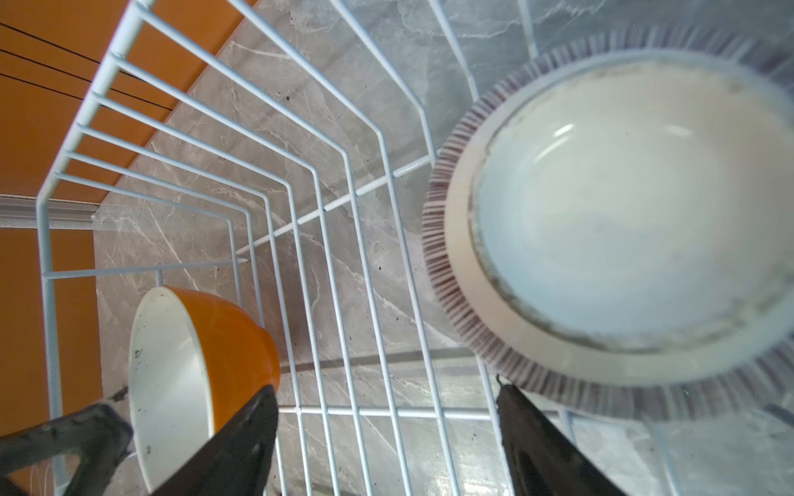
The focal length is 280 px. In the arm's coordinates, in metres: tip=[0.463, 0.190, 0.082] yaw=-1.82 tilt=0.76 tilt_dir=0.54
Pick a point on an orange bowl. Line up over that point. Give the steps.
Orange bowl: at (232, 339)
Spot straight below the gripper: (453, 344)
Error right in the image ≈ -0.101 m
Error up in the image ≈ 0.002 m
Image right, in the arm's axes = (cos(yaw), sin(yaw)) = (cos(-1.82), sin(-1.82)) = (-0.247, -0.969)
Image up, in the arm's axes = (-sin(yaw), cos(yaw)) = (0.969, -0.247)
Move = error right × image right + error up × image up = -0.101 × (-0.247, -0.969) + 0.002 × (0.969, -0.247) = (0.027, 0.097) m
Target = tip + move = (0.463, 0.190) + (0.027, 0.097) = (0.490, 0.287) m
Length of the move = √(0.027² + 0.097²) = 0.101 m
Already lined up (within 0.02 m)? 0.101 ≥ 0.02, so no
